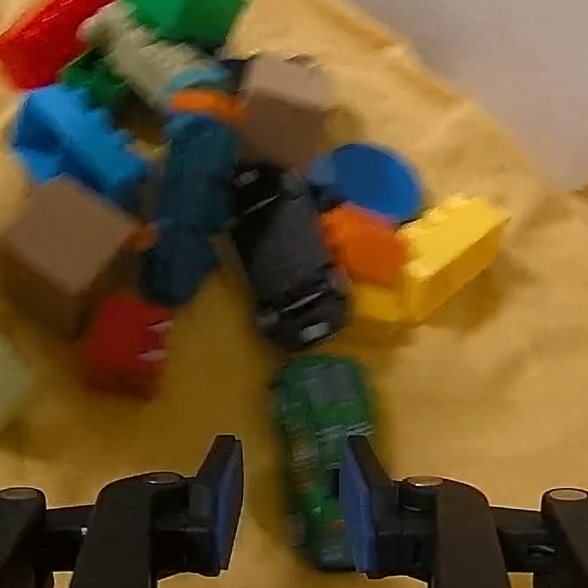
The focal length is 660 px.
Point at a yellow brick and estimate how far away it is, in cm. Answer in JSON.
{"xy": [455, 241], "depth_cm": 20.9}
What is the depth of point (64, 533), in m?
0.083
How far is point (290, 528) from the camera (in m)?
0.168
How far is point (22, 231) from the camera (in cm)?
15.9
